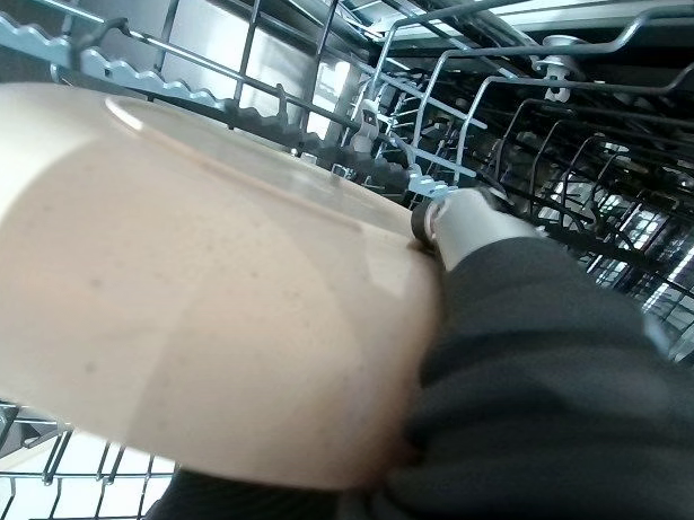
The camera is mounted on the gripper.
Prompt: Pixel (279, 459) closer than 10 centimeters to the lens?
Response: Yes

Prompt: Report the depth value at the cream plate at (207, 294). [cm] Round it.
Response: Around 6 centimeters

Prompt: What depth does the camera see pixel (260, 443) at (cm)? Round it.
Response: Around 6 centimeters

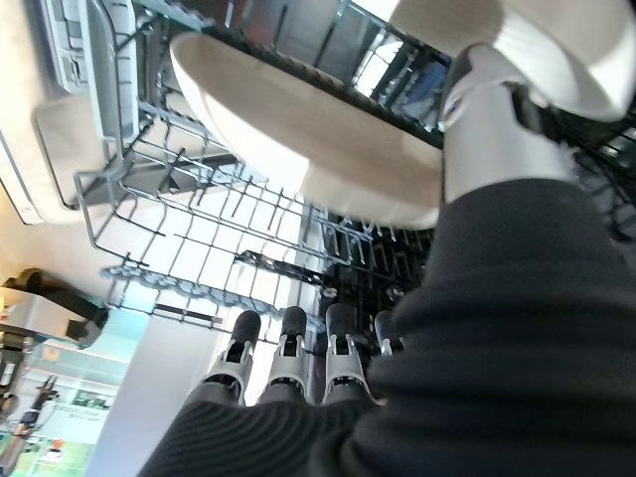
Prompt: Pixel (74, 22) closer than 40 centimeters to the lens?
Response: Yes

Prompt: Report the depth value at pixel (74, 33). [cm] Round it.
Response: Around 25 centimeters

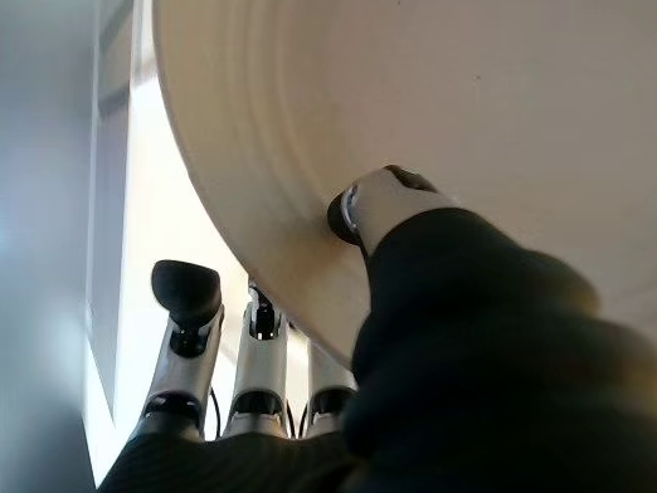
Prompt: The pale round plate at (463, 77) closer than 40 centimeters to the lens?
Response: Yes

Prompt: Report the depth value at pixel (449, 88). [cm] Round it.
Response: Around 16 centimeters

